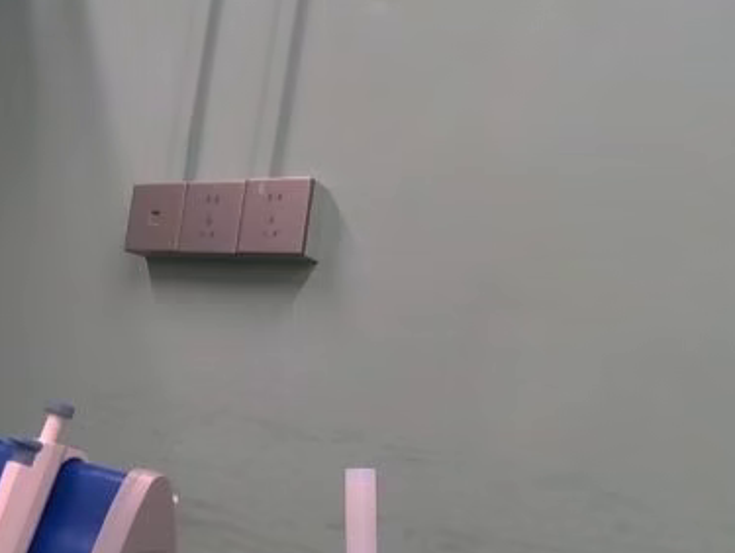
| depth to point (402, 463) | 30.4 inches. |
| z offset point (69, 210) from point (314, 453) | 9.8 inches. |
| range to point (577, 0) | 31.4 inches. |
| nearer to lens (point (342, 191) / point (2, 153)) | Point (342, 191). |
